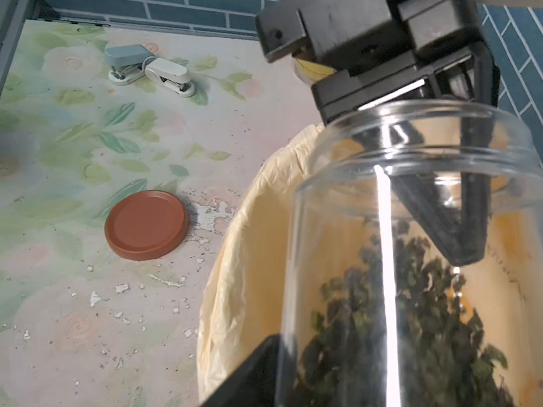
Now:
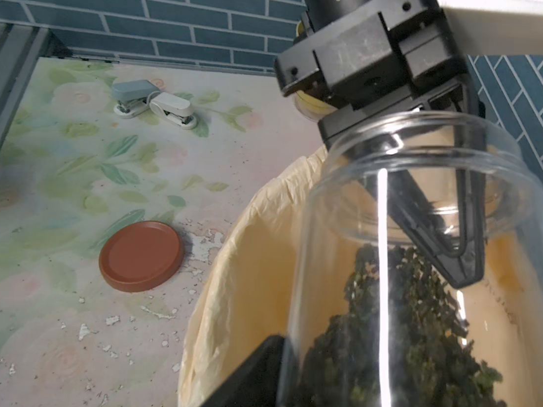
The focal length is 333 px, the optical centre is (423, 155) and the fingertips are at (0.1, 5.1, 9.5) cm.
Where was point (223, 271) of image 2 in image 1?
[235, 242]
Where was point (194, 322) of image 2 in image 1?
[209, 294]
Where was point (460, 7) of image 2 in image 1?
out of view
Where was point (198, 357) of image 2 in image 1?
[215, 328]
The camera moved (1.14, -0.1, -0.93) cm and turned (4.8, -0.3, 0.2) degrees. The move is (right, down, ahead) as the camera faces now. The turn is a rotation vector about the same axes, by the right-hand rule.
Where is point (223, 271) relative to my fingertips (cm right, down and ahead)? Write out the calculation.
Match in image 1: (235, 242)
Lens distortion: small
Corrected for the turn = (235, 242) rotated by (-4.8, 0.3, -0.2) degrees = (233, 273)
Parallax in x = 233 − 223 = 10 px
Pixels from centre = 233 − 423 = -190 px
Depth = (focal length × move right − pixels from centre × move ahead) ÷ parallax = (333 × 1.14 − (-190) × (-0.93)) ÷ 10 = (379.62 − 176.7) ÷ 10 = 202.92 ÷ 10 = 20.3 cm
Right of the camera ≈ -12.3 cm
Down from the camera ≈ 6.6 cm
Offset = (right, down, depth) − fingertips = (-12.3, 6.6, 20.3) − (0.1, 5.1, 9.5) = (-12.4, 1.5, 10.8) cm
Between the fingers? no
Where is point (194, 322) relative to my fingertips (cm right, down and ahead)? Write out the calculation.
Match in image 1: (209, 294)
Lens distortion: small
Corrected for the turn = (209, 294) rotated by (-4.8, 0.3, -0.2) degrees = (204, 328)
Parallax in x = 204 − 194 = 10 px
Pixels from centre = 204 − 423 = -219 px
Depth = (focal length × move right − pixels from centre × move ahead) ÷ parallax = (333 × 1.14 − (-219) × (-0.93)) ÷ 10 = (379.62 − 203.67) ÷ 10 = 175.95 ÷ 10 = 17.6 cm
Right of the camera ≈ -12.2 cm
Down from the camera ≈ 8.3 cm
Offset = (right, down, depth) − fingertips = (-12.2, 8.3, 17.6) − (0.1, 5.1, 9.5) = (-12.3, 3.2, 8.1) cm
Between the fingers? no
